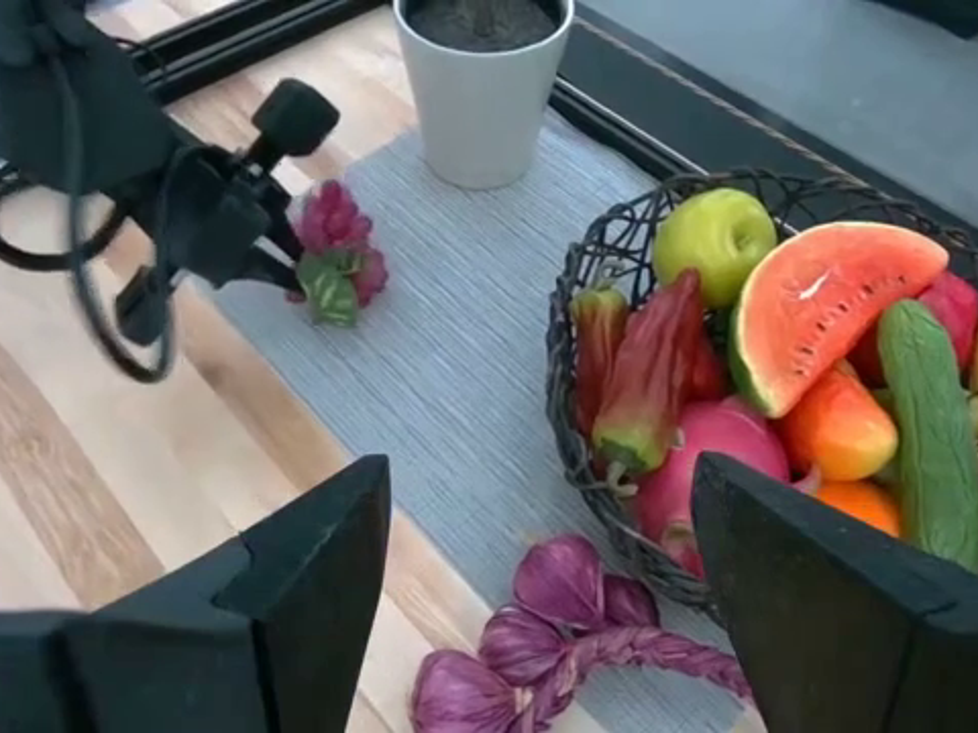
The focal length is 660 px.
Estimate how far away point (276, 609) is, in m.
0.063
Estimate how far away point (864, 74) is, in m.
1.925
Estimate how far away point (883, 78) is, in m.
1.922
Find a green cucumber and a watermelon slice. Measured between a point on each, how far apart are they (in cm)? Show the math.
Green cucumber: pixel (944, 481), depth: about 31.9 cm
Watermelon slice: pixel (852, 265), depth: about 37.0 cm
Difference across the image: about 11.4 cm
Depth difference = 37.0 - 31.9 = 5.1 cm
Straight-line distance = sqrt(difference across the image^2 + depth difference^2) = sqrt(11.4^2 + 5.1^2) = 12.5 cm
